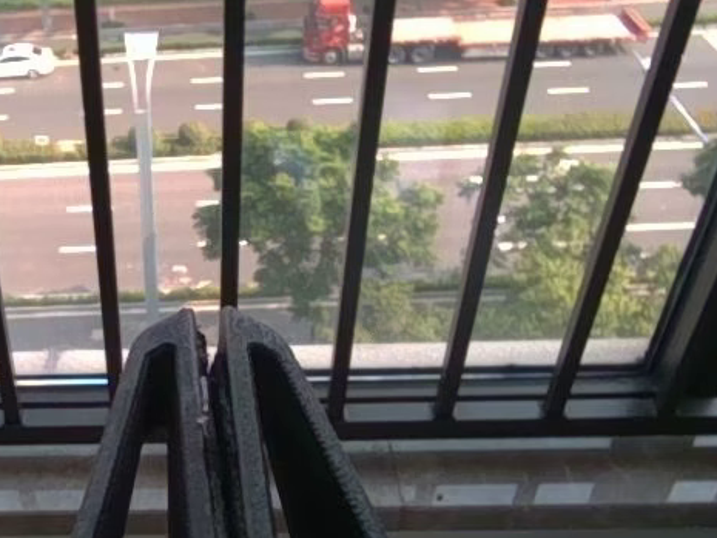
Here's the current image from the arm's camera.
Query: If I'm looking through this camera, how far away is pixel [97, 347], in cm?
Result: 112.7 cm
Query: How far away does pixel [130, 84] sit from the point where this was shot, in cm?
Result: 92.7 cm
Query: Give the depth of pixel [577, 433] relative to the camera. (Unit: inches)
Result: 49.1 in
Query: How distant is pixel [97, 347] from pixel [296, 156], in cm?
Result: 32.7 cm
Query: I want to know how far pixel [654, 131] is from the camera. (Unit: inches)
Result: 40.7 in
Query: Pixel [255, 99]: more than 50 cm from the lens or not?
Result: yes
